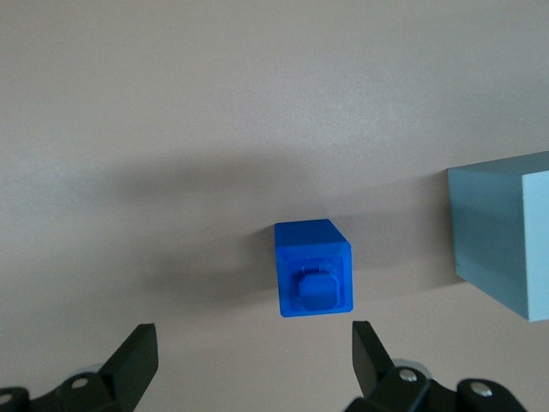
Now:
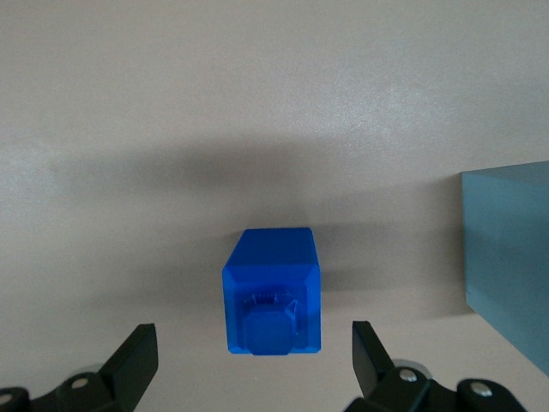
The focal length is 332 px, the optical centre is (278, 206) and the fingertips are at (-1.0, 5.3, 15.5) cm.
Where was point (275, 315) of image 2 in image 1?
[324, 279]
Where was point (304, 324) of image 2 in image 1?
[342, 288]
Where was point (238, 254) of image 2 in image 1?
[284, 239]
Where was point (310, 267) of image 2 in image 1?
[344, 244]
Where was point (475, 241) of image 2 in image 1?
[461, 223]
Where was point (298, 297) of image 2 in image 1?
[337, 267]
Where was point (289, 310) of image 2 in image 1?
[333, 275]
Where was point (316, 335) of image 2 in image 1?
[350, 297]
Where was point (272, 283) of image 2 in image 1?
[316, 257]
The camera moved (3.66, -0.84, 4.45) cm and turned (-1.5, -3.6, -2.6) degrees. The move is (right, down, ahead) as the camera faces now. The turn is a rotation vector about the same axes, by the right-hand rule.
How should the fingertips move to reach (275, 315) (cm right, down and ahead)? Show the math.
Same point in image 1: (324, 279)
Lens distortion: small
Corrected for the turn = (324, 279) rotated by (1.5, 3.6, 2.6) degrees = (342, 273)
Shift in x = 342 - 275 = 67 px
Pixels from centre = 342 - 278 = 64 px
Depth = (focal length * move right - pixels from centre * move ahead) / shift = (332 * 3.66 - 64 * 4.45) / 67 = (1215.12 - 284.8) / 67 = 930.32 / 67 = 13.9 cm
Right of the camera = (x - centre x) * depth / focal length = (275 - 278) * 13.9 / 332 = -0.1 cm
Down from the camera = (y - centre y) * depth / focal length = (315 - 206) * 13.9 / 332 = 4.6 cm
Offset = (right, down, depth) - fingertips = (-0.1, 4.6, 13.9) - (-1.0, 5.3, 15.5) = (0.9, -0.7, -1.6) cm
Is that point where the fingertips would close? yes
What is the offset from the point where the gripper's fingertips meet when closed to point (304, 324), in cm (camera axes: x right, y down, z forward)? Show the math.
Same point in image 1: (342, 288)
Lens distortion: small
Corrected for the turn = (342, 288) rotated by (1.5, 3.6, 2.6) degrees = (360, 283)
Shift in x = 360 - 304 = 56 px
Pixels from centre = 360 - 278 = 82 px
Depth = (focal length * move right - pixels from centre * move ahead) / shift = (332 * 3.66 - 82 * 4.45) / 56 = (1215.12 - 364.9) / 56 = 850.22 / 56 = 15.2 cm
Right of the camera = (x - centre x) * depth / focal length = (304 - 278) * 15.2 / 332 = 1.2 cm
Down from the camera = (y - centre y) * depth / focal length = (324 - 206) * 15.2 / 332 = 5.4 cm
Offset = (right, down, depth) - fingertips = (1.2, 5.4, 15.2) - (-1.0, 5.3, 15.5) = (2.2, 0.1, -0.3) cm
Is that point where the fingertips would close? maybe
